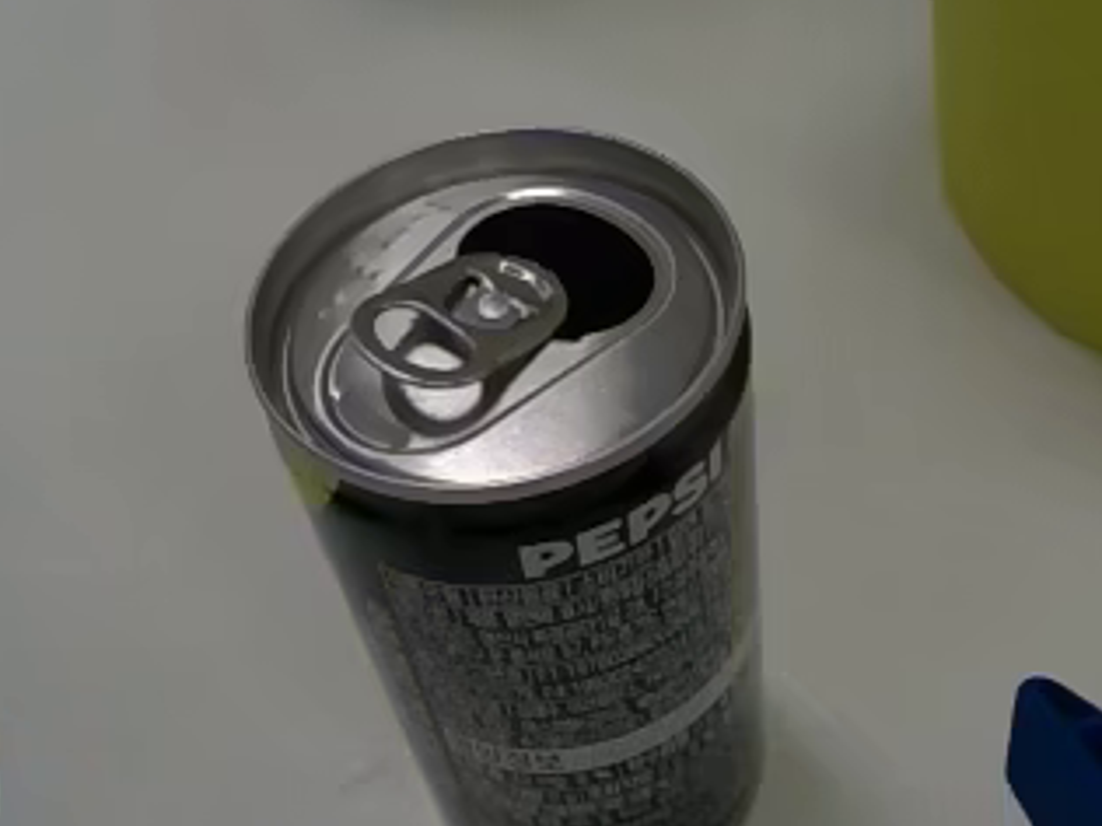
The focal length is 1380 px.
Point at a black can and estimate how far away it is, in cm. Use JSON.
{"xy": [540, 526], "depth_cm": 12.8}
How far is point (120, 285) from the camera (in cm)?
30.7
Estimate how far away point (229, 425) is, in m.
0.27
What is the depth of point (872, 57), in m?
0.33
